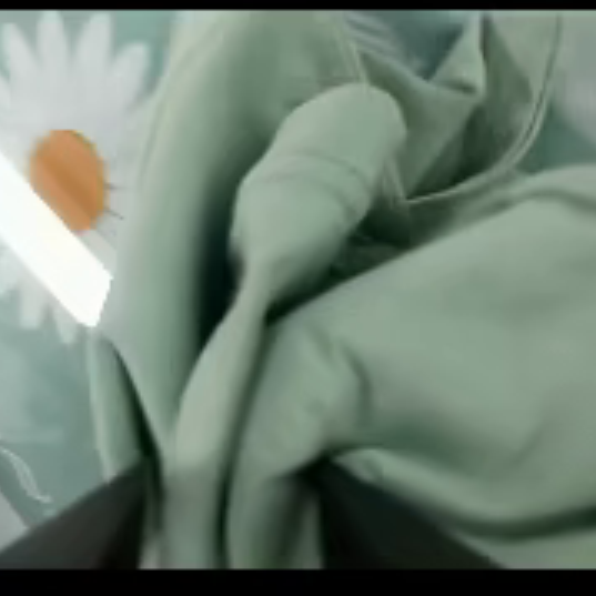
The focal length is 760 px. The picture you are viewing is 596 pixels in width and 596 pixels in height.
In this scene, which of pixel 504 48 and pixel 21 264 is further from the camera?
pixel 21 264

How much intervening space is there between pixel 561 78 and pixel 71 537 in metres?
0.176

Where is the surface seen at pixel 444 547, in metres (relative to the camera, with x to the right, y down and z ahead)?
(0.026, 0.045, 0.139)

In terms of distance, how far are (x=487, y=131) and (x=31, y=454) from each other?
0.788 feet

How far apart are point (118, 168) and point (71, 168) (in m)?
0.024

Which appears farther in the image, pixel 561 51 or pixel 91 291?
pixel 91 291

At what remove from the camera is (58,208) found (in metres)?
0.307

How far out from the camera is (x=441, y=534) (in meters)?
0.145

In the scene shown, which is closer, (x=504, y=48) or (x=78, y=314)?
(x=504, y=48)

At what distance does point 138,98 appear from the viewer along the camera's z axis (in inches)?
11.05

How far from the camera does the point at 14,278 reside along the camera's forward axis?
325 mm

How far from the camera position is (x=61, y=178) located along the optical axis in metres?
0.304

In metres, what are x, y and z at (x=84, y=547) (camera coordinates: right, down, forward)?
(-0.039, 0.046, 0.135)

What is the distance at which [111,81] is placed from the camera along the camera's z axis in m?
0.285

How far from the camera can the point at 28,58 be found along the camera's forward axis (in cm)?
30.0

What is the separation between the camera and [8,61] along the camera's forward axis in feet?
1.002

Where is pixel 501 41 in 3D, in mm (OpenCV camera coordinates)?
(56, -72, 224)

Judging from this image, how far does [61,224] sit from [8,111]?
2.06 inches

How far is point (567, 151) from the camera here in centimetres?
22.3

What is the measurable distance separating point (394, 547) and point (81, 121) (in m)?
0.218
